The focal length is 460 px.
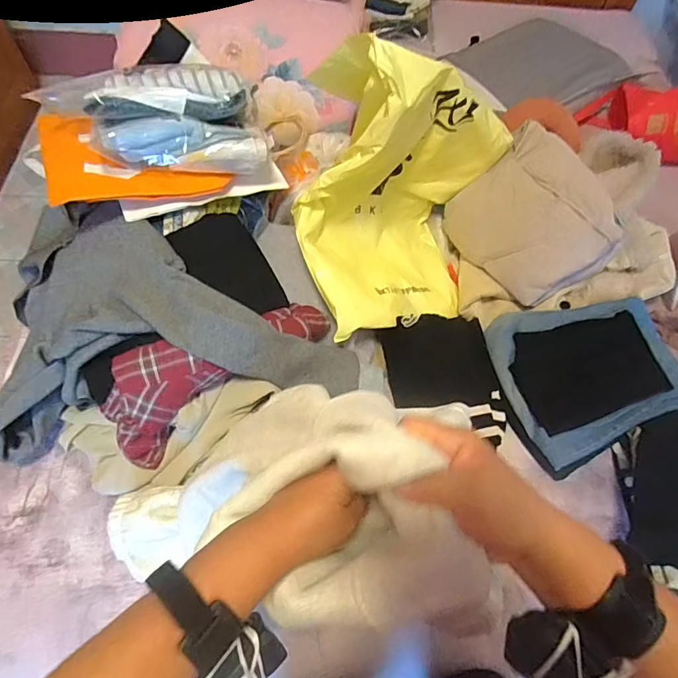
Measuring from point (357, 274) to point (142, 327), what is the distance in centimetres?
38.8

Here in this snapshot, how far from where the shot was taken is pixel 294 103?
1.011m

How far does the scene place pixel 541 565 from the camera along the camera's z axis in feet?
0.938

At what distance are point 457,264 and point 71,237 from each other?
0.793 m

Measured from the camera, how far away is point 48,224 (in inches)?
37.51

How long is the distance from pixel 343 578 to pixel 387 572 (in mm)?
40

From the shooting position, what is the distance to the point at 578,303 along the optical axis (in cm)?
100.8

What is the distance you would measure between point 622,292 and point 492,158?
1.279 ft

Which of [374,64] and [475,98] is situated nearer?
[374,64]

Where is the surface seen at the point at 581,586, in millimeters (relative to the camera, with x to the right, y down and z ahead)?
(146, 149, 278)

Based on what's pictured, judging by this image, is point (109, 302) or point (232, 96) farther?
point (232, 96)

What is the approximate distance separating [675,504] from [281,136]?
1053 mm

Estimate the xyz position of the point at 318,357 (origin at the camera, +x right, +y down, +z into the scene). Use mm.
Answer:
(-33, 30, 753)

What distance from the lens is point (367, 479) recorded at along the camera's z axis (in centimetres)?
29.4

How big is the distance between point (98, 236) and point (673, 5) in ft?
8.091

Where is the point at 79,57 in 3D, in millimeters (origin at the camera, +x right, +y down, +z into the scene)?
(-980, -1066, 1740)

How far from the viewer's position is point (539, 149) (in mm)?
910

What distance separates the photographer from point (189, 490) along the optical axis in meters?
0.595

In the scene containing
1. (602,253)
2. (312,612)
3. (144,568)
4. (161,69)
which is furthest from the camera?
(602,253)

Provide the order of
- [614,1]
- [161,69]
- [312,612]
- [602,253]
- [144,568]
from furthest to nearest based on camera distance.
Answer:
[614,1] > [602,253] > [161,69] > [144,568] > [312,612]

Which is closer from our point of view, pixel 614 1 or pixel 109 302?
pixel 109 302

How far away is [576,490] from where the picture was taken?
33.28 inches

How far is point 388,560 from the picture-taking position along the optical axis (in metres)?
0.298
